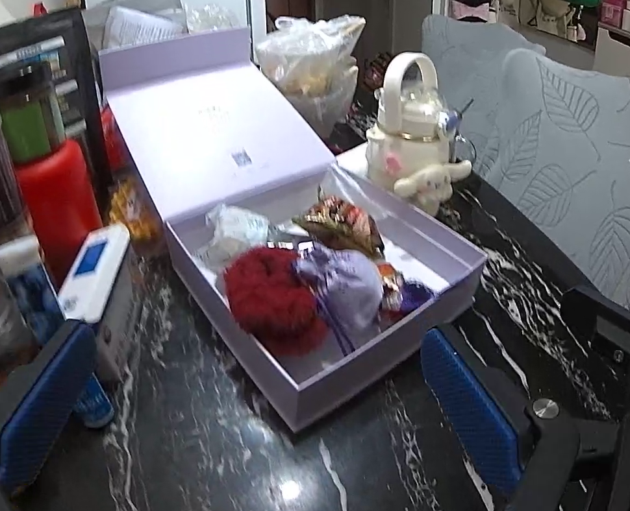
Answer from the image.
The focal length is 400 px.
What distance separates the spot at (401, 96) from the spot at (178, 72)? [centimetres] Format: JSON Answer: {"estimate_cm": 29.9}
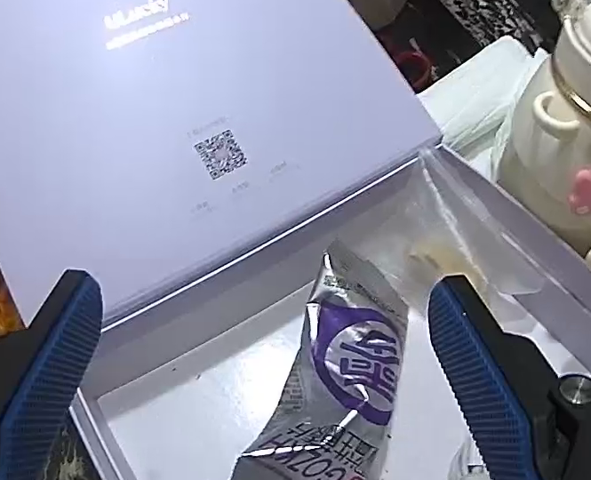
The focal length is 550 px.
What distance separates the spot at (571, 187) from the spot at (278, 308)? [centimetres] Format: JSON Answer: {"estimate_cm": 15.5}
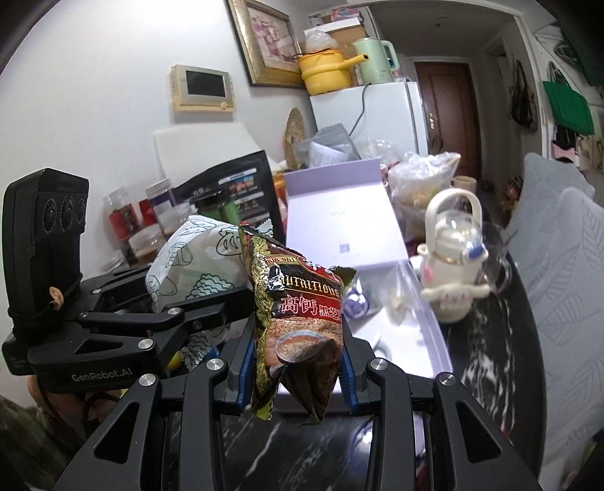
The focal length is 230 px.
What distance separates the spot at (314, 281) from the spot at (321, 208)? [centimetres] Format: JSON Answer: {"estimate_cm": 40.5}
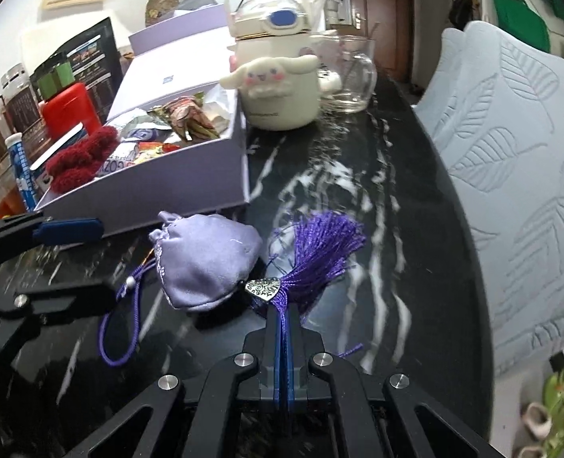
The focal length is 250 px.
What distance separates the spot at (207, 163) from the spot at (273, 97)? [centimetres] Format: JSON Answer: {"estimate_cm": 11.3}
